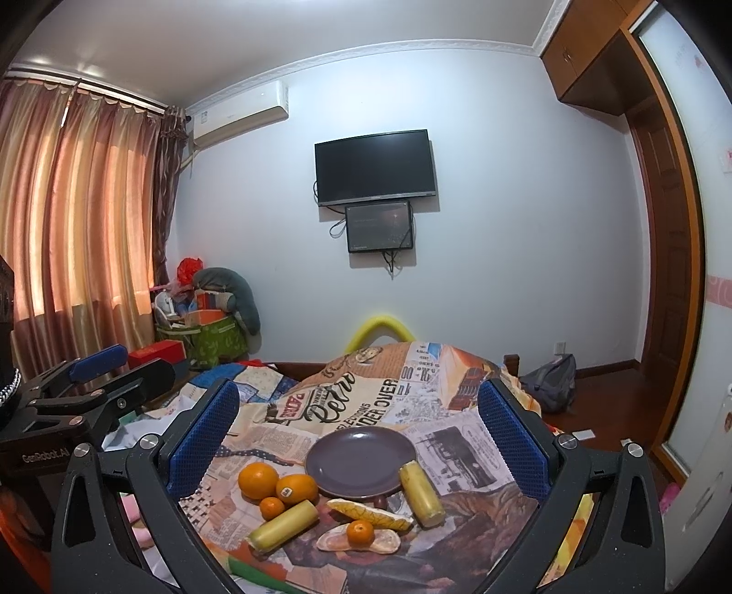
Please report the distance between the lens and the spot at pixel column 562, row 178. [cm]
137.1
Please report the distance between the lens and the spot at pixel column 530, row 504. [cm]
28.4
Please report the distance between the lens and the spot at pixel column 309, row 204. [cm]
175.4
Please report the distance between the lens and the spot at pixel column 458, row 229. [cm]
159.0
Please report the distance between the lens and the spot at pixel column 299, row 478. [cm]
34.5
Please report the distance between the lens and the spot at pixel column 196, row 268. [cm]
192.2
